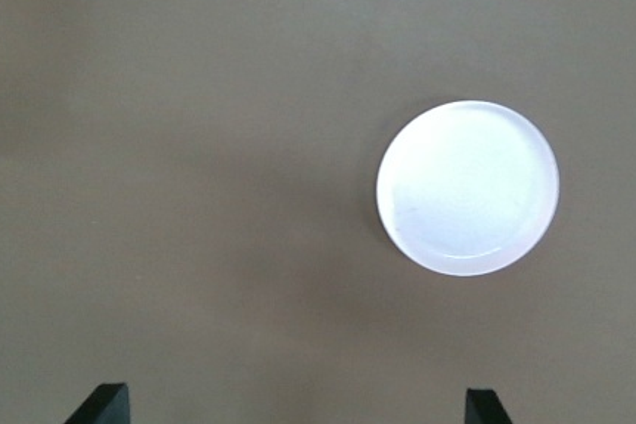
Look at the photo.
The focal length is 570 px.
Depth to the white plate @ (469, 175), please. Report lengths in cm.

60.5 centimetres

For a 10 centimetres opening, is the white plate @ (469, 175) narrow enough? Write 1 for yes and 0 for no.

0

